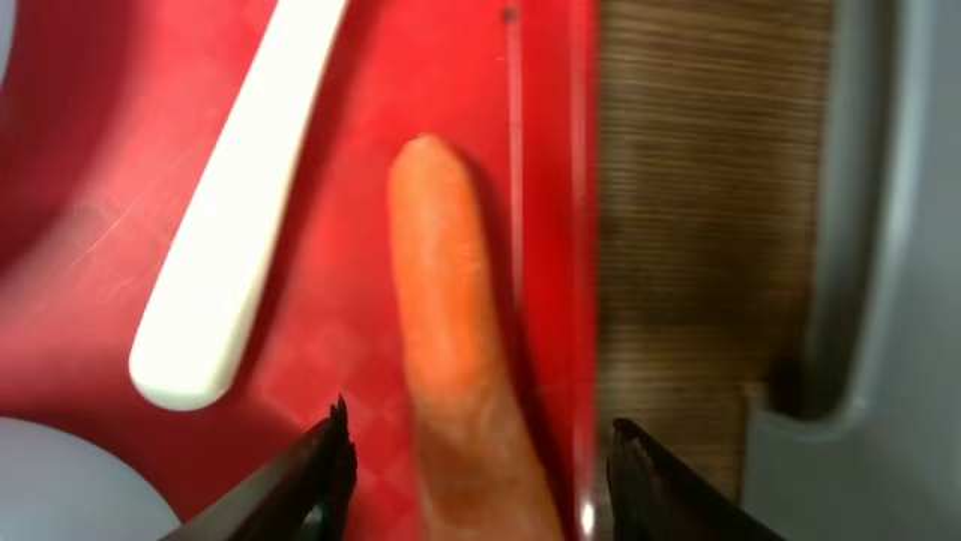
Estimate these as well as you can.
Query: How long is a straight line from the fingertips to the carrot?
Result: 1.7cm
